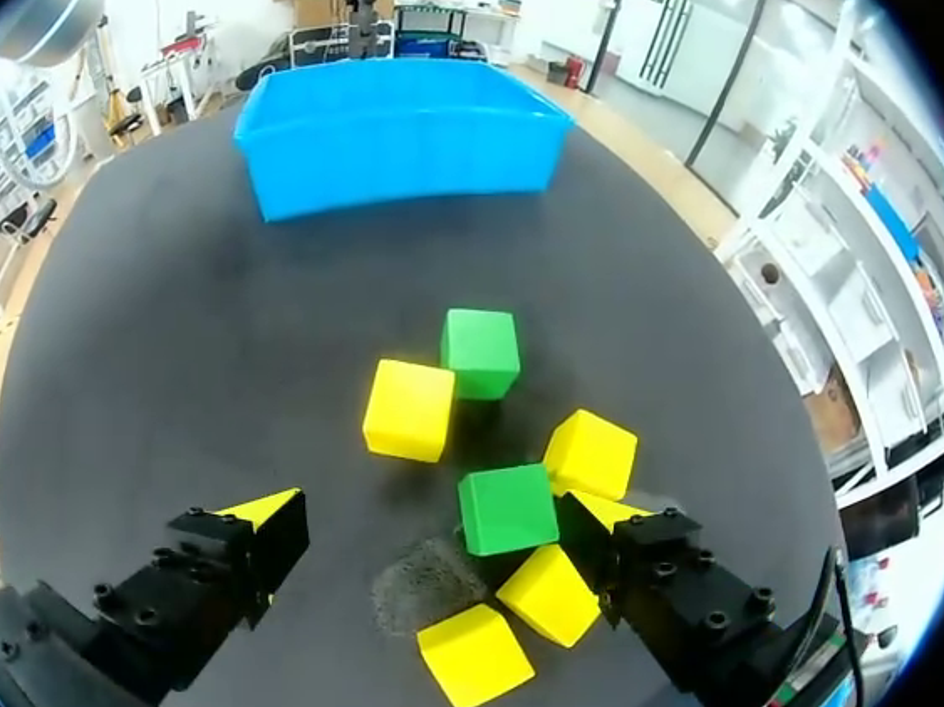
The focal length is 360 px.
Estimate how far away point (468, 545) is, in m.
0.122
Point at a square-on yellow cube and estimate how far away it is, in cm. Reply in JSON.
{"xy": [408, 412], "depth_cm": 12.5}
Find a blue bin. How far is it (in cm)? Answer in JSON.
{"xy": [356, 131], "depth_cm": 16.7}
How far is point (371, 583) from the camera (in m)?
0.118
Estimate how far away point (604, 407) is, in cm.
16.4
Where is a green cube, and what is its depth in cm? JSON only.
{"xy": [508, 508], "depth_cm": 11.2}
